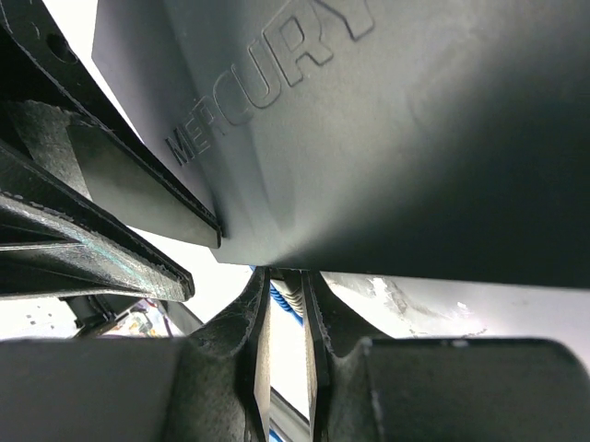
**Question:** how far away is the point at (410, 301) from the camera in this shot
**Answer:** 11.6 cm

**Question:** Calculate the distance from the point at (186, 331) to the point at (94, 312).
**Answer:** 15.2 cm

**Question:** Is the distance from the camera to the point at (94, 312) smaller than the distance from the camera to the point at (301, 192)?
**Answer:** no

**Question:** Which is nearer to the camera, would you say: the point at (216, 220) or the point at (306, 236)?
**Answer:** the point at (306, 236)

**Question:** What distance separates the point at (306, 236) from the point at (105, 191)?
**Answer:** 8.5 cm

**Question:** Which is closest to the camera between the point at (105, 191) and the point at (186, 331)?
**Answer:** the point at (105, 191)

